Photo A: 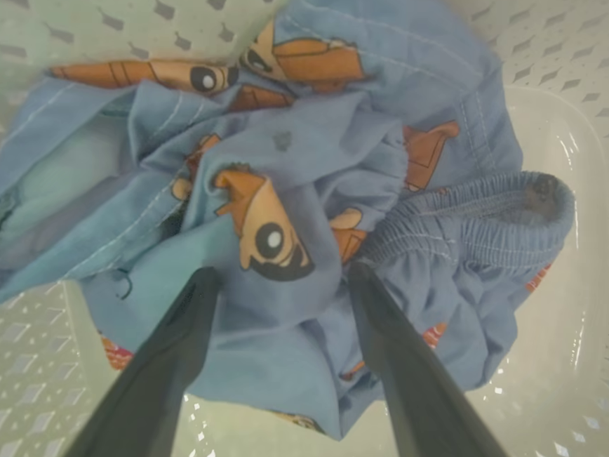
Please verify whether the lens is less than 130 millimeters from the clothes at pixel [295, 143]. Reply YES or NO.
YES.

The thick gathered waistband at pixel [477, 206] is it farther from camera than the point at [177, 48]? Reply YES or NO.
YES.

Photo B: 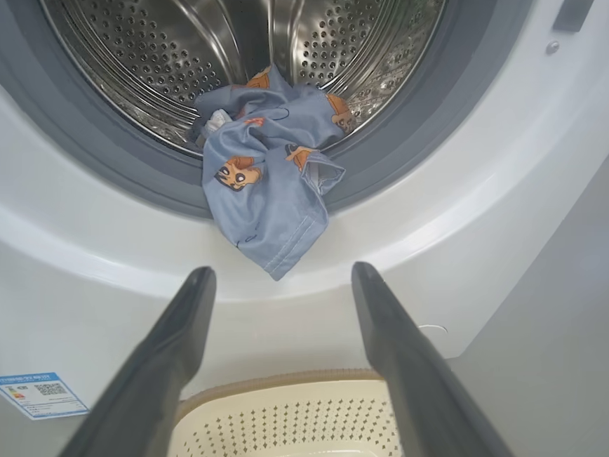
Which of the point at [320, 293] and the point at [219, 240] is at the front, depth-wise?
point at [219, 240]

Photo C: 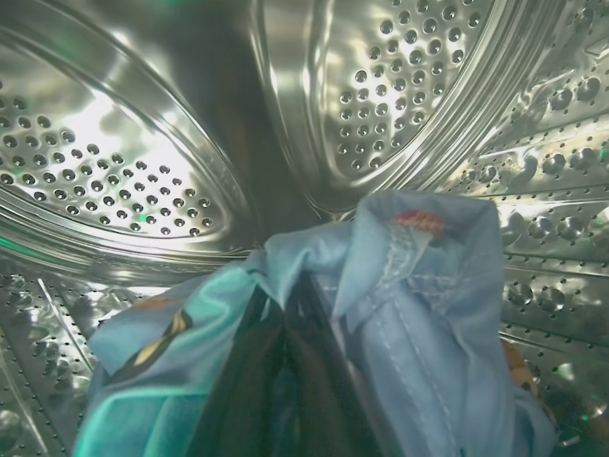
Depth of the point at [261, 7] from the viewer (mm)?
218

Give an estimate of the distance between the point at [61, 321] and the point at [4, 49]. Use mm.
201

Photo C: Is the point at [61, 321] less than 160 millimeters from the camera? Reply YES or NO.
NO.

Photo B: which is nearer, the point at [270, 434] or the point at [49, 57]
point at [49, 57]

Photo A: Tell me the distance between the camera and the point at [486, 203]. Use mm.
125

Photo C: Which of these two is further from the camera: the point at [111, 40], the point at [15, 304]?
point at [15, 304]

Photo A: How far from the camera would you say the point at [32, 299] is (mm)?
124

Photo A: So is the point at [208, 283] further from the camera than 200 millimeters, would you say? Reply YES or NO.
NO.

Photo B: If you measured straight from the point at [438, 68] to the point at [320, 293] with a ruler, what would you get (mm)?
223

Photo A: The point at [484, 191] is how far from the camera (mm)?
126

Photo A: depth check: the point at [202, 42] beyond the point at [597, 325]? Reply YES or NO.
NO.

